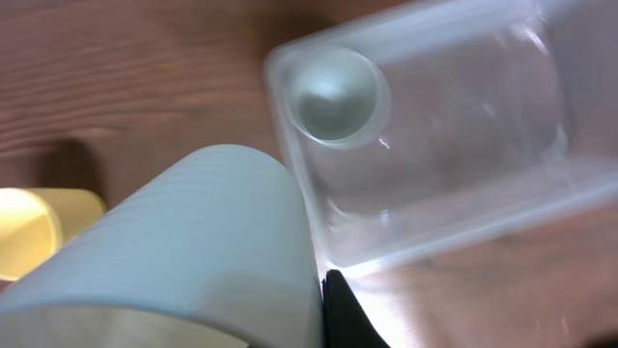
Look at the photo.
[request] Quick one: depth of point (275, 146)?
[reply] Around 33.8 centimetres
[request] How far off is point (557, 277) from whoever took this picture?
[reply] Around 35.7 centimetres
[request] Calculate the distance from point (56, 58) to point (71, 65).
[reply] Around 1.7 centimetres
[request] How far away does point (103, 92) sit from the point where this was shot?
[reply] Around 32.9 centimetres
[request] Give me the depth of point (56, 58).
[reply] Around 32.5 centimetres
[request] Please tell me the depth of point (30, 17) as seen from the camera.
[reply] Around 32.2 centimetres
